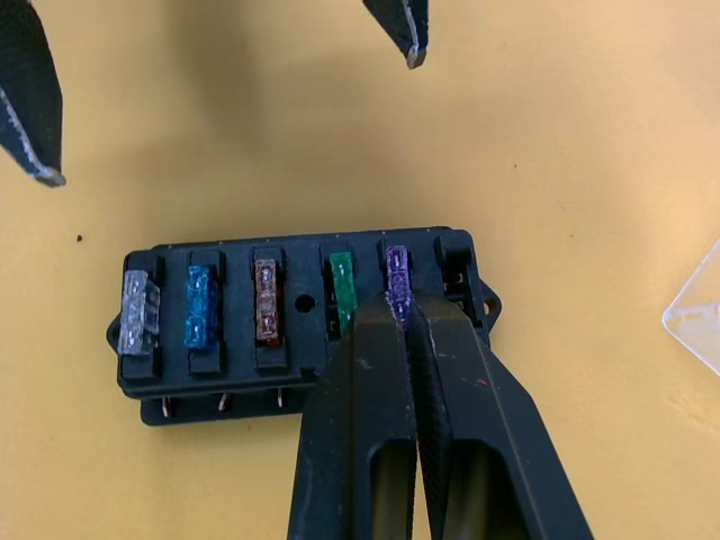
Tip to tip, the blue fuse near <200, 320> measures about 2.1cm.
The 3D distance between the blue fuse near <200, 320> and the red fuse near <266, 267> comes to 2.1cm.
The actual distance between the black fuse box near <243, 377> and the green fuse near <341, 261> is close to 3.8cm.
